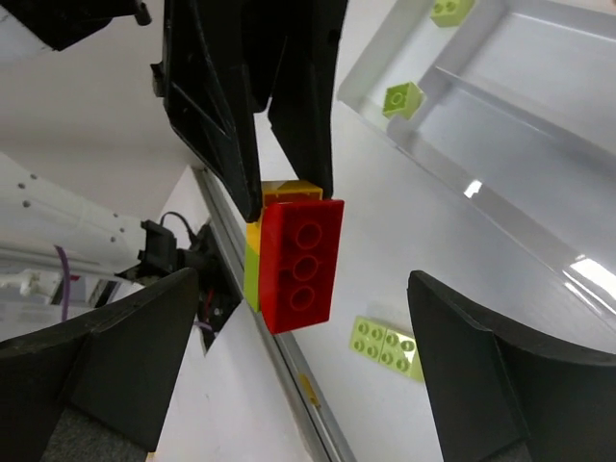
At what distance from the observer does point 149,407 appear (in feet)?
0.35

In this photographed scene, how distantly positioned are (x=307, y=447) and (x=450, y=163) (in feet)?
1.06

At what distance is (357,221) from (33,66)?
1.873 feet

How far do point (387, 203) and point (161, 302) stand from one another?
1.049ft

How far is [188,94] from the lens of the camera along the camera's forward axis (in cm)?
18.0

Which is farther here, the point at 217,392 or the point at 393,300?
the point at 217,392

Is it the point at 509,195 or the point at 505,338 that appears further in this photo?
the point at 509,195

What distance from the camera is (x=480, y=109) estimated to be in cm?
34.9

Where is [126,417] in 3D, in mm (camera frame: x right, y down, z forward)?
(-47, 47, 93)

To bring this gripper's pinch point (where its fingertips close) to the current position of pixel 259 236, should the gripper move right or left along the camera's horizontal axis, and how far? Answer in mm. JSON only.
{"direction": "left", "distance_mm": 20}

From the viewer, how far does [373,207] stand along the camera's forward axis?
1.365 feet

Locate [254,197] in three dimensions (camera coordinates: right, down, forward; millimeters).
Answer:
(-27, -13, 166)

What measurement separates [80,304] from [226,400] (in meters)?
0.87

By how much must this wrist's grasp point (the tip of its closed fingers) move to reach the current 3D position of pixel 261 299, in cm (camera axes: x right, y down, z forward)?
(-2.1, 1.5, 3.2)

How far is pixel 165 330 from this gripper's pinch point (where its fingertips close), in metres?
0.05

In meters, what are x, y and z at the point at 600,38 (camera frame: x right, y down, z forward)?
(0.220, -0.147, 0.290)

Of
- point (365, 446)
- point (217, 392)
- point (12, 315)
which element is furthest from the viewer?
point (12, 315)

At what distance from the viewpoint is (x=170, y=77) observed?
0.589 feet

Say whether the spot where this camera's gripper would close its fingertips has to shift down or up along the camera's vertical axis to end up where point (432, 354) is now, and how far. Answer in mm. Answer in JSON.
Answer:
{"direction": "down", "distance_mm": 20}

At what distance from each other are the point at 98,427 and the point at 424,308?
9.5 centimetres

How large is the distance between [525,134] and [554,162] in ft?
0.12

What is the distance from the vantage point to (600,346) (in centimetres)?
24.5

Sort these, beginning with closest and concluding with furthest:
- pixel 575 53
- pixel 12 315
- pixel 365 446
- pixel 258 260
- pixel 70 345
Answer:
pixel 70 345, pixel 258 260, pixel 575 53, pixel 365 446, pixel 12 315

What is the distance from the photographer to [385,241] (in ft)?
1.29

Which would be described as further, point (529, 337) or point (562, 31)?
point (562, 31)

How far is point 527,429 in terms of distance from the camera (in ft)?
0.21

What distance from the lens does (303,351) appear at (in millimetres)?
439
